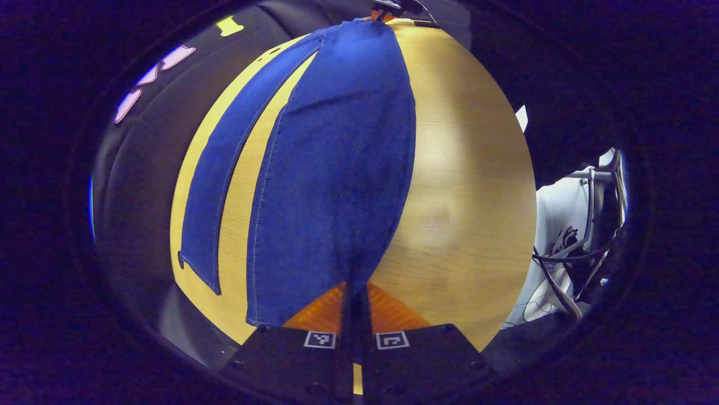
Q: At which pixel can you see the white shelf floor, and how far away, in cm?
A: I can't find the white shelf floor in this picture.
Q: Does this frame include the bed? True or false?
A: False.
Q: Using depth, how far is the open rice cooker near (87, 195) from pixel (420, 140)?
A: I don't see any open rice cooker in this image.
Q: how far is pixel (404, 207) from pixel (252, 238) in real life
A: They're about 17.4cm apart.
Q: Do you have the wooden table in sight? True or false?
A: True.
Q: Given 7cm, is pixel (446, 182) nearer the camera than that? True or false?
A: False.
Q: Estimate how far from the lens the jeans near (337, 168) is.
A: The camera is 16.6cm from the jeans near (337, 168).
